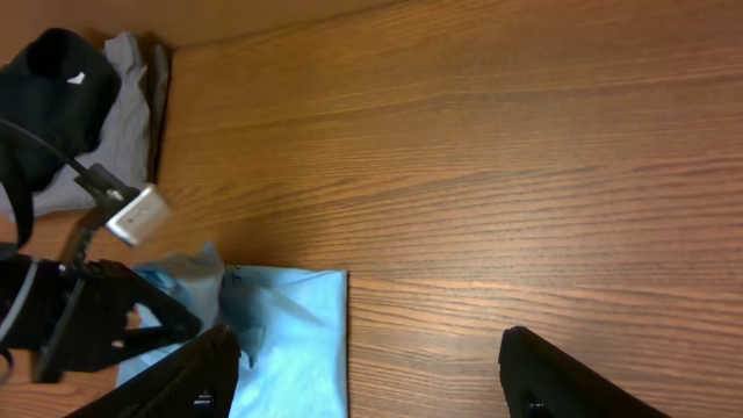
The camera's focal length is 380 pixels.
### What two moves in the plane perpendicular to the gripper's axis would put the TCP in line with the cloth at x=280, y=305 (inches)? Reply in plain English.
Move 3.8 inches left and 7.8 inches down.

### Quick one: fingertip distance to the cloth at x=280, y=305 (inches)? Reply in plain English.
Close to 13.3 inches.

